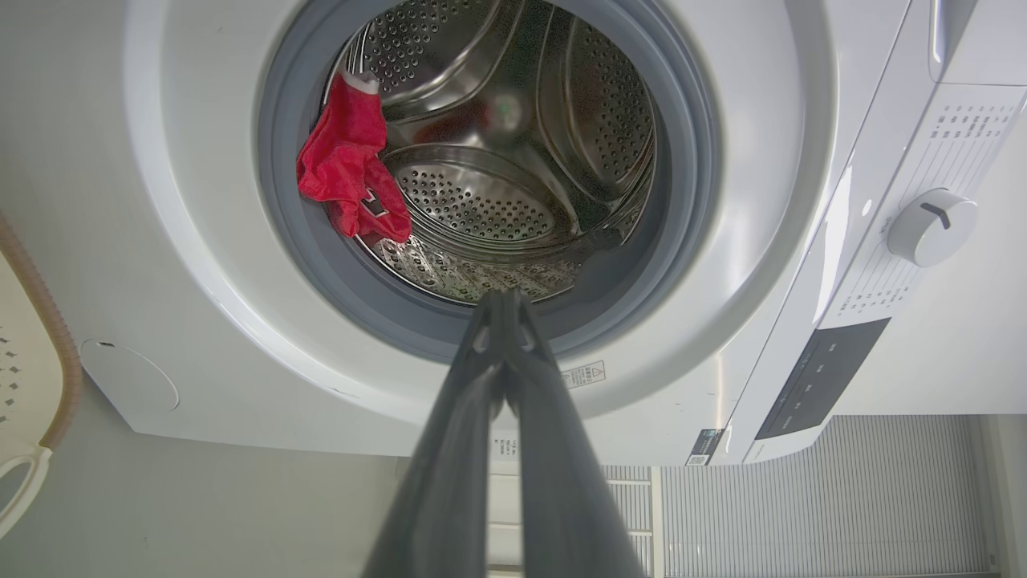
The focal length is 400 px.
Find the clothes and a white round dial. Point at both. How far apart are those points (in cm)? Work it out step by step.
Clothes: pixel (344, 160), depth ≈ 36.4 cm
White round dial: pixel (930, 228), depth ≈ 27.3 cm
Offset in the image plane ≈ 46.4 cm
Depth offset = 36.4 − 27.3 = 9.1 cm
Distance = √(offset in the image plane² + depth offset²) = √(46.4² + 9.1²) = 47.3 cm
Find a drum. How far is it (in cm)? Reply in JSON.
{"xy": [497, 201], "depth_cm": 73.2}
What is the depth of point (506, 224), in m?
0.747
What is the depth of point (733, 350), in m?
0.357
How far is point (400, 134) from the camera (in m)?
0.674
